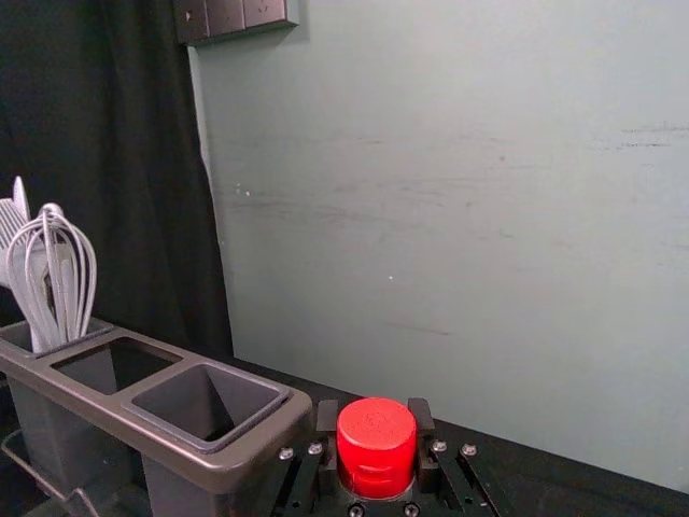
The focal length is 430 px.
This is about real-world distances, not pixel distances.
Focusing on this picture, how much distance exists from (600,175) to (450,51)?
27.3 centimetres

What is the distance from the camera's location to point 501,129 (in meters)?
0.612

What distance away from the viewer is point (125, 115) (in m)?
0.800

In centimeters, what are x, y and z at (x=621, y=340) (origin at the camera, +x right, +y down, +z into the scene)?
(39.9, 11.7, 60.3)

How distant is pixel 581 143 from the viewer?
0.567m

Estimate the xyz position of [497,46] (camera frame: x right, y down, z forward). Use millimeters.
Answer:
(215, -296, 585)

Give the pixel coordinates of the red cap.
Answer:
(376, 442)

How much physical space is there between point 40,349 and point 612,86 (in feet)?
2.173

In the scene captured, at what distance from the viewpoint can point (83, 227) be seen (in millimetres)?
795

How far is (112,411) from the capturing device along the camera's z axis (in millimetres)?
192

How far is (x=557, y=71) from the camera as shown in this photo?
0.559 metres

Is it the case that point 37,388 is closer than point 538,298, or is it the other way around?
point 37,388

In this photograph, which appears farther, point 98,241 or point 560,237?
point 98,241

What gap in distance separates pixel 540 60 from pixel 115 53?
2.372 feet

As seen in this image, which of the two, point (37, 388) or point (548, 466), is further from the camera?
point (548, 466)

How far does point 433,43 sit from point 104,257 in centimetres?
71.2

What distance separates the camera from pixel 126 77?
0.788 metres

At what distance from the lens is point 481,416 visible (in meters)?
0.745
